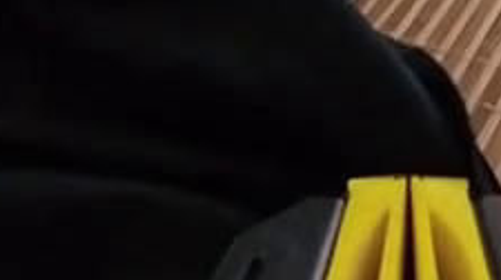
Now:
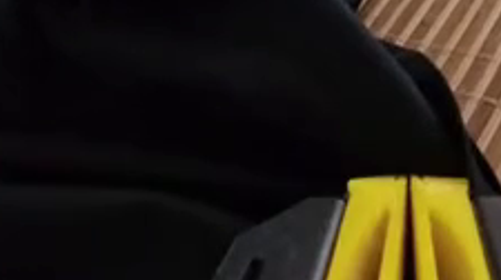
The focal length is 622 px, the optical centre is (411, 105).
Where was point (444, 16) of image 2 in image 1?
[439, 15]
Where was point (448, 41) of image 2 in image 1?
[443, 40]
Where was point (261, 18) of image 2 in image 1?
[259, 6]
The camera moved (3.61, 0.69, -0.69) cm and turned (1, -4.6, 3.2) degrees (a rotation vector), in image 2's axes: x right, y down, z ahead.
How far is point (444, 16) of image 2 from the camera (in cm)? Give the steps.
Match in image 1: (439, 15)
Lens distortion: small
Without the rotation = (439, 15) rotated by (-1, 4.6, -3.2) degrees = (484, 23)
Parallax in x = 484 - 444 = 40 px
Pixels from centre = 484 - 411 = 73 px
Depth = (focal length * move right - pixels from centre * move ahead) / parallax = (622 * 3.61 - 73 * (-0.69)) / 40 = (2245.42 - (-50.37)) / 40 = 2295.79 / 40 = 57.4 cm
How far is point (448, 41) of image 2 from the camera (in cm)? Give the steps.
Match in image 1: (443, 40)
Lens distortion: small
Without the rotation = (443, 40) rotated by (-1, 4.6, -3.2) degrees = (490, 47)
Parallax in x = 490 - 448 = 42 px
Pixels from centre = 490 - 411 = 79 px
Depth = (focal length * move right - pixels from centre * move ahead) / parallax = (622 * 3.61 - 79 * (-0.69)) / 42 = (2245.42 - (-54.51)) / 42 = 2299.93 / 42 = 54.8 cm
